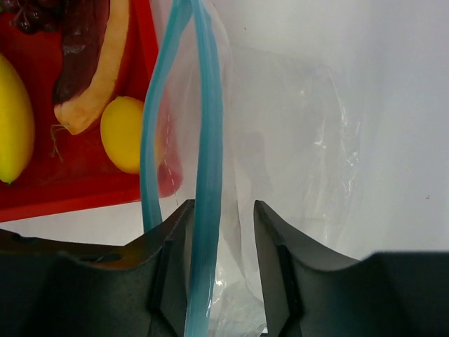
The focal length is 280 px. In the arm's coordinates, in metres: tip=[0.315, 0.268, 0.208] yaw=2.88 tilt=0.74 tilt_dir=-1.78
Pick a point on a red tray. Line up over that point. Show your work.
Red tray: at (52, 186)
Spot straight below the gripper: (234, 167)
Offset right in the image ≈ -0.225 m
Offset up in the image ≈ -0.022 m
Image right, in the arm's axes = (cos(yaw), sin(yaw)) = (cos(2.88), sin(2.88)) = (-0.966, 0.259)
Image up, in the arm's axes = (-sin(yaw), cos(yaw)) = (-0.259, -0.966)
Move = offset right × image right + offset up × image up = -0.225 × (-0.966, 0.259) + (-0.022) × (-0.259, -0.966) = (0.223, -0.037) m
Target = tip + move = (0.315, 0.268) + (0.223, -0.037) = (0.538, 0.231) m
Distance to move = √(0.223² + (-0.037)²) = 0.226 m
Lined up before moving (within 0.02 m)? 0.226 ≥ 0.02, so no
